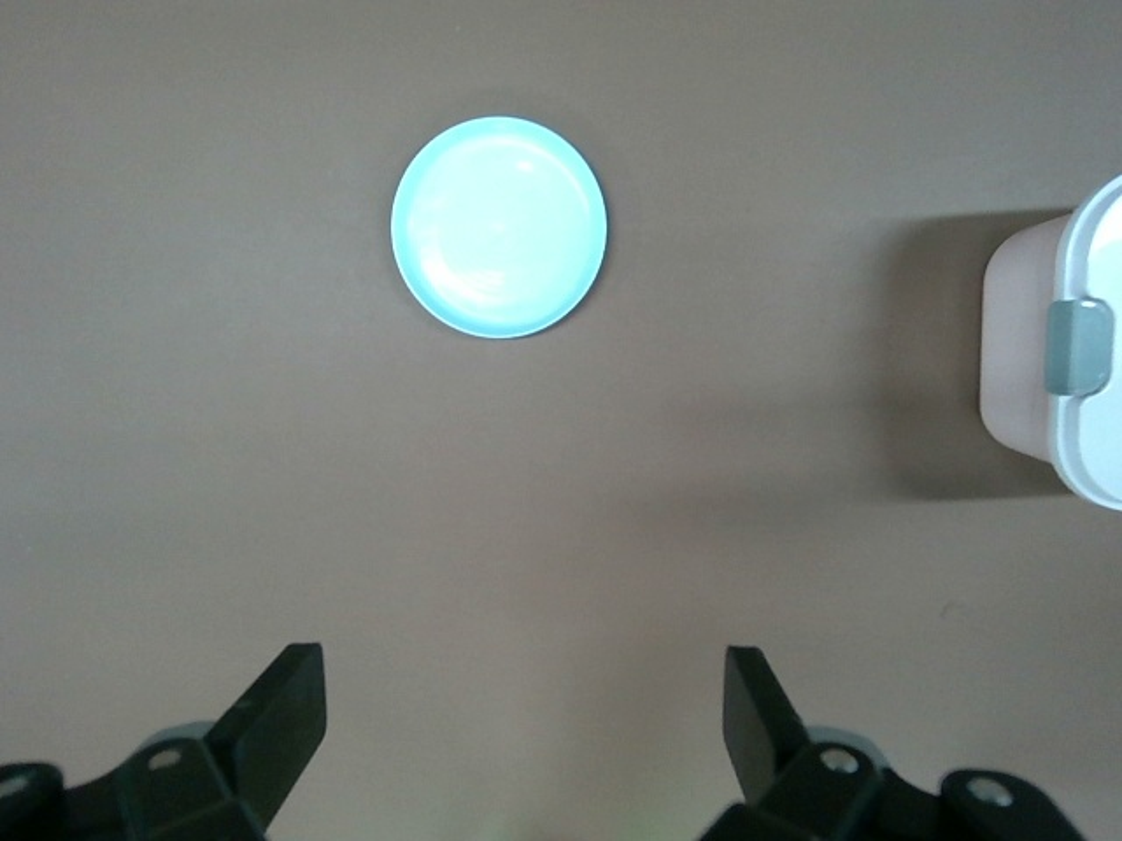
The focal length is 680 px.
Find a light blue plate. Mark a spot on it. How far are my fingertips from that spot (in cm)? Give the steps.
Where the fingertips would meet: at (523, 684), depth ≈ 16.4 cm
Light blue plate: at (500, 218), depth ≈ 59.2 cm
Ahead = object depth - fingertip depth = 59.2 - 16.4 = 42.8 cm
Right of the fingertips ≈ -4.7 cm
Down from the fingertips ≈ -24.6 cm
Straight-line distance = √(ahead² + right² + down²) = √(42.8² + (-4.7)² + (-24.6)²) = 49.6 cm
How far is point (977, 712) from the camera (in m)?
0.658
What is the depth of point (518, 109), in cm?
58.5
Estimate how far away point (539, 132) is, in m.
0.571
